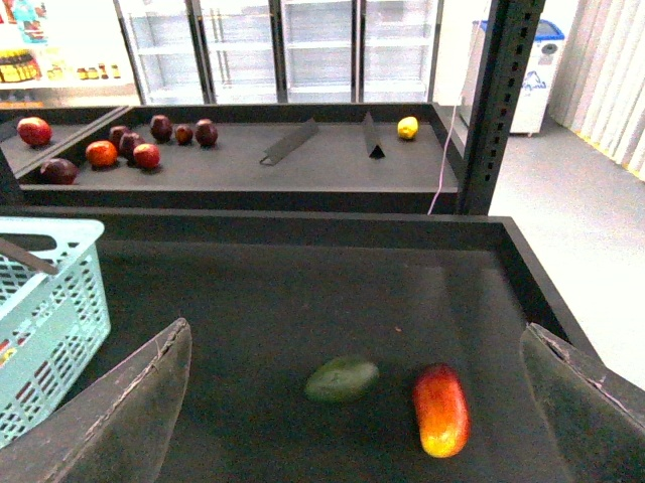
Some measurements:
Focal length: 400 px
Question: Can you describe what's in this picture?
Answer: A dark bin holds a green oval fruit and a red and orange fruit, with a pale green basket on the left, a tray of red, dark and yellow fruits behind, and empty glass-fronted shelves in the background.

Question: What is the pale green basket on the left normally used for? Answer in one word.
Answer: Storage

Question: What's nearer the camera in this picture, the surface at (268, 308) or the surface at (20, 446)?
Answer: The surface at (20, 446)

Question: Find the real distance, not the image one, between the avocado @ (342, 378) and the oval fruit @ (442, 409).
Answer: 0.125 metres

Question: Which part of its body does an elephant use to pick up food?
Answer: Its trunk

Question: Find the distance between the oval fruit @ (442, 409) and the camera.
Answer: 0.458 metres

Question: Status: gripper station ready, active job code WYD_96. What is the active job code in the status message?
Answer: The active job code is WYD_96.

